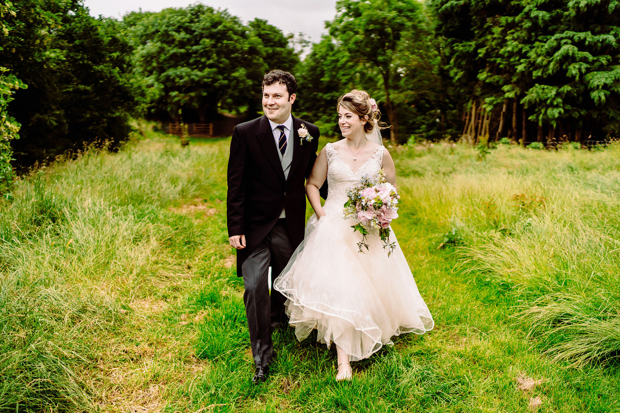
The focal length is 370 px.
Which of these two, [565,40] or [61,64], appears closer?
[61,64]

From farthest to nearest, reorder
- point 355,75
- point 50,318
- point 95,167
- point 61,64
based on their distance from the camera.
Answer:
point 355,75
point 61,64
point 95,167
point 50,318

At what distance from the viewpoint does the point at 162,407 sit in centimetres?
275

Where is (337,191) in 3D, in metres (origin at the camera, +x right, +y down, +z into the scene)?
(0.27, -0.14, 3.56)

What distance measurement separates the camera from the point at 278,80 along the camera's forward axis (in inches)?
122

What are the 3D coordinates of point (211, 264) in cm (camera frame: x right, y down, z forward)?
(-139, 83, 526)

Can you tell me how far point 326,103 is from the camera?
23.1 m

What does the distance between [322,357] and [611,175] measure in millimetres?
6783

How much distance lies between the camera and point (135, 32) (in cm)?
2791

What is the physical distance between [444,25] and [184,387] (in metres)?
20.8

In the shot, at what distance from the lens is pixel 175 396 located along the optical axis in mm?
2852

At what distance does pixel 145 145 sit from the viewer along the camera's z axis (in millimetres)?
14648

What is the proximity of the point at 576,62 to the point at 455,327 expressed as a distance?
14.1 m

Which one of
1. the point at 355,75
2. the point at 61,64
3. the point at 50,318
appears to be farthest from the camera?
the point at 355,75

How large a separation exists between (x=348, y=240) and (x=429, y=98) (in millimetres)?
22545

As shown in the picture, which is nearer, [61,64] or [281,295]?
[281,295]

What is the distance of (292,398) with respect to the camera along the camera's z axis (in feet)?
9.38

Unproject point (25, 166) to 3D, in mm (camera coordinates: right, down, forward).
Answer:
(-5918, -826, 7746)

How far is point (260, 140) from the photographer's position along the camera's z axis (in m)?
3.21

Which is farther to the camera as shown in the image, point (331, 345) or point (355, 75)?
point (355, 75)

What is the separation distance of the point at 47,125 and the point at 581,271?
32.9 ft

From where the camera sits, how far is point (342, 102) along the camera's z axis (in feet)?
11.4

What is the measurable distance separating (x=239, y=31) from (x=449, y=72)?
16.6 metres
